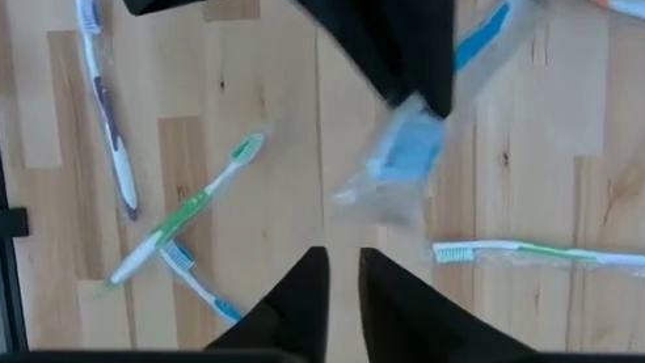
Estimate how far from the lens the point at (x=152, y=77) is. approx. 34.0 cm
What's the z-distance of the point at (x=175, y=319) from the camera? approx. 36.3 cm
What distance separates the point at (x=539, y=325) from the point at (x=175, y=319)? approx. 31.0 cm
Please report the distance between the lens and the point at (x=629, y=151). approx. 33.9 cm
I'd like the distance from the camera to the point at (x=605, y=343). approx. 35.8 cm
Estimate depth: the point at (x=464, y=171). approx. 34.4 cm
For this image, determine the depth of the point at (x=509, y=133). approx. 34.0 cm
